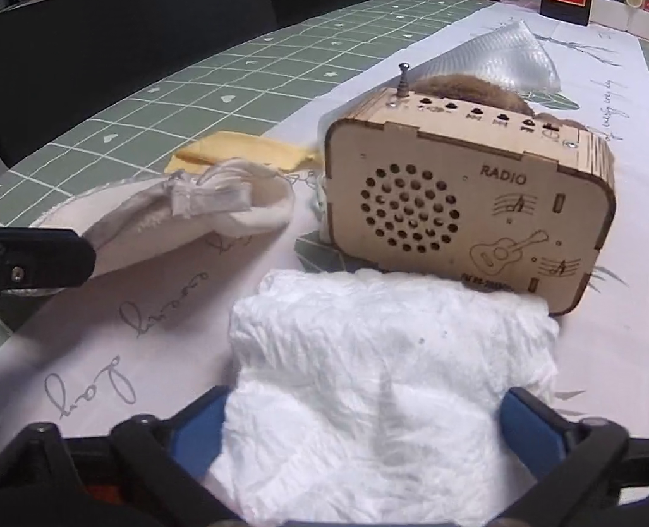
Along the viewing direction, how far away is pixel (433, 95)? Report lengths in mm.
192
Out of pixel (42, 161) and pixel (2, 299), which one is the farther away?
pixel (42, 161)
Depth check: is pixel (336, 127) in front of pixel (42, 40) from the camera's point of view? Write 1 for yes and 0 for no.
1
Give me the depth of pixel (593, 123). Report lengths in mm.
349
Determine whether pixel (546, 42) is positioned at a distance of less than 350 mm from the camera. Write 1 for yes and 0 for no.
0
